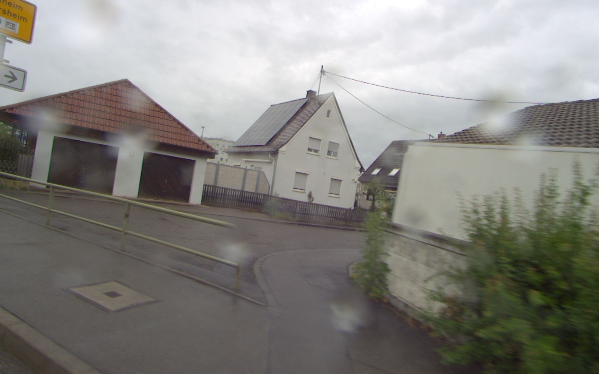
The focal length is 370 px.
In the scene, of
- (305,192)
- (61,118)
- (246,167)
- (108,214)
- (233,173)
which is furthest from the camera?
(246,167)

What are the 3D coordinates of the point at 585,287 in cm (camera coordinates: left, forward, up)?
(-213, 272, -72)

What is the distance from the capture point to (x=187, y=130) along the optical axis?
60.1ft

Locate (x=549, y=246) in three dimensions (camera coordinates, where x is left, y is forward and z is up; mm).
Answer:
(-2049, 3003, -473)

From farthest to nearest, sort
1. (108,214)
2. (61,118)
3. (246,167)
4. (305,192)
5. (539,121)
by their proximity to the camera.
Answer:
(246,167) → (305,192) → (61,118) → (108,214) → (539,121)

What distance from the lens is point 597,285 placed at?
8.39 feet

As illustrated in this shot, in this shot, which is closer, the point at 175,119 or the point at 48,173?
the point at 48,173

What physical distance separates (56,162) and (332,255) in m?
12.9

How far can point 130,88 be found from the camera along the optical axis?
57.7 ft

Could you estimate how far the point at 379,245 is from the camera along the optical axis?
5272mm

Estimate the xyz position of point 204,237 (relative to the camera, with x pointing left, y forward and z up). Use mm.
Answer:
(2367, 9277, -1227)

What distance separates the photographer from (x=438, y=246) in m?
4.20

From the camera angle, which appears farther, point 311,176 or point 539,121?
point 311,176

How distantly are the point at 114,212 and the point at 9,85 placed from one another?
14.9ft

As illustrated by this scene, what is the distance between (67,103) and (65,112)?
396 mm

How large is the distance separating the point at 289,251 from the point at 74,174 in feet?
38.7

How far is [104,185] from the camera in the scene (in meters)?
16.6

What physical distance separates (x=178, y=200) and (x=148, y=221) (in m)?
7.90

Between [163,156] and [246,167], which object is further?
[246,167]

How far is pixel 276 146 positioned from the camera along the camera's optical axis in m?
25.7

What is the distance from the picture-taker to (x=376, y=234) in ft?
17.4

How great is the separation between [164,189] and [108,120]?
152 inches

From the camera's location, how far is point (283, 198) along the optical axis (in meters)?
25.4
